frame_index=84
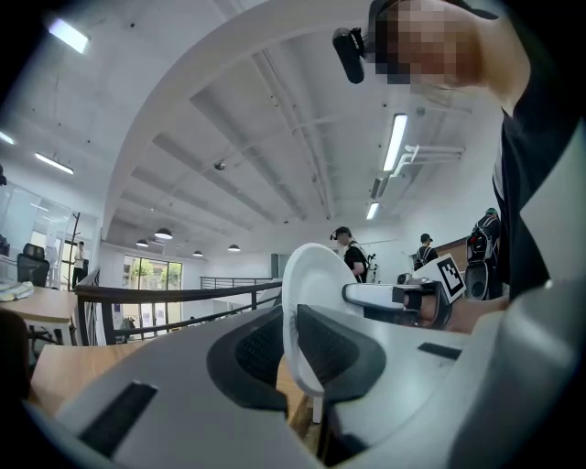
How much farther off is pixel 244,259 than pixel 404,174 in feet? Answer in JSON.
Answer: {"result_ft": 16.6}
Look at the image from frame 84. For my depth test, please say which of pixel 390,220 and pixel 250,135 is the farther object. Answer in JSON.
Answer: {"result": "pixel 390,220"}
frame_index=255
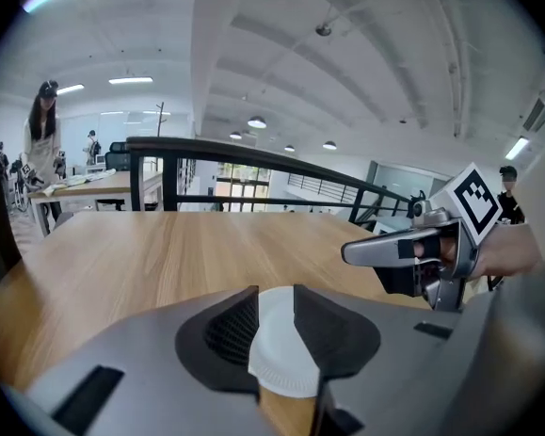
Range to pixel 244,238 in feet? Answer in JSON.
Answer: {"result_ft": 1.3}
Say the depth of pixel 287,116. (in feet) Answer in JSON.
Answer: {"result_ft": 17.3}
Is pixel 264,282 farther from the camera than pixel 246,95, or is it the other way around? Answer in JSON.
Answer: {"result": "pixel 246,95"}
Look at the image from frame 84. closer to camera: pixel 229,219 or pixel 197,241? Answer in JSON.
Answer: {"result": "pixel 229,219"}
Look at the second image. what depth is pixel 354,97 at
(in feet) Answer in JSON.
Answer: {"result_ft": 10.8}
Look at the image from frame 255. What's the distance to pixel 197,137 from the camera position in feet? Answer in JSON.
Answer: {"result_ft": 20.8}
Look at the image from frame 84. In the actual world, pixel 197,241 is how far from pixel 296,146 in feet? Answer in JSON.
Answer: {"result_ft": 25.5}
